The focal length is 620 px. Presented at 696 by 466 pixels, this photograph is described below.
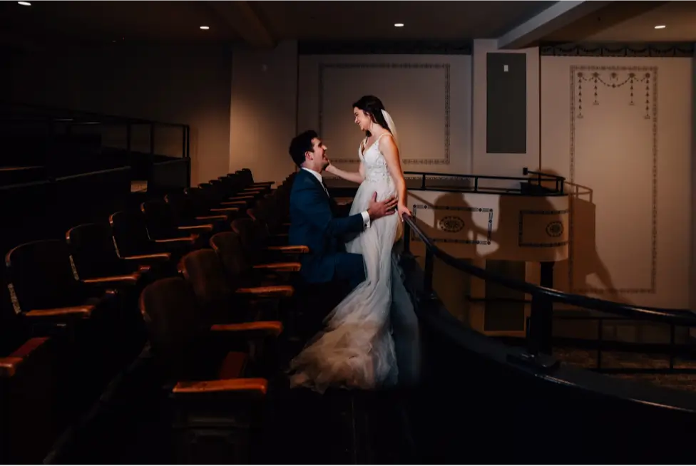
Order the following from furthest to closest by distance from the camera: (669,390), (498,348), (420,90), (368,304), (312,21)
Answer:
(420,90) > (312,21) > (368,304) > (498,348) > (669,390)

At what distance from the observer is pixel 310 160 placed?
10.2ft

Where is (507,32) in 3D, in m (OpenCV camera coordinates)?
(1.97, -2.49, 7.74)

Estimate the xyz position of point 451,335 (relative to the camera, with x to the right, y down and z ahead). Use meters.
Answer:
(0.30, 0.30, 1.80)

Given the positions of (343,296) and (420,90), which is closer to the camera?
(343,296)

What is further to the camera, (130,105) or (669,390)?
(130,105)

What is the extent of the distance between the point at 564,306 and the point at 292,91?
466cm

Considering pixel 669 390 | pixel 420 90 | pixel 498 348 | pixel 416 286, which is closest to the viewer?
pixel 669 390

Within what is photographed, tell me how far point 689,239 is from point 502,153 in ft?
9.93

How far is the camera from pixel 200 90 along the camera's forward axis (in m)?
8.69

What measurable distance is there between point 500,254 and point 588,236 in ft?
5.34

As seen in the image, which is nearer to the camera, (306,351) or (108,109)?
(306,351)

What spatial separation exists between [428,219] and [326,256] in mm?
4828

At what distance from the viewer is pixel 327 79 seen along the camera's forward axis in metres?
8.45

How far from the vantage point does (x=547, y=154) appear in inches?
333

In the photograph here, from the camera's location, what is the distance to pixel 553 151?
8.47m

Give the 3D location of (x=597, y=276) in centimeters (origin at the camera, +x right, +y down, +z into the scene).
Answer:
(346, 61, 866)

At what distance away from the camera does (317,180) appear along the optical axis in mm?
3100

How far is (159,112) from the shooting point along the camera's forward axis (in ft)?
28.6

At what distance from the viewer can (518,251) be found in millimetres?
7754

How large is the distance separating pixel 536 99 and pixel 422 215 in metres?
2.21

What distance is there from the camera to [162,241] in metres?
3.41

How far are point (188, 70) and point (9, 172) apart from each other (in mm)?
5308
